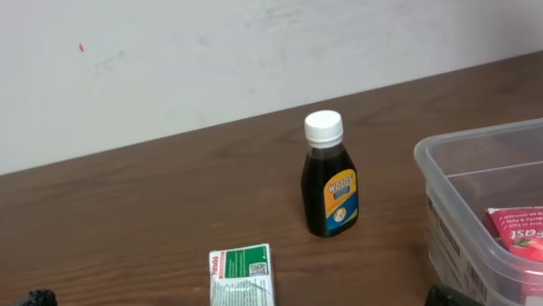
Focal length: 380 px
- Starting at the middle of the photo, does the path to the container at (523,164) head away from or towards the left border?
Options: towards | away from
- away from
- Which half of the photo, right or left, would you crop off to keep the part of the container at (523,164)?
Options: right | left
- left
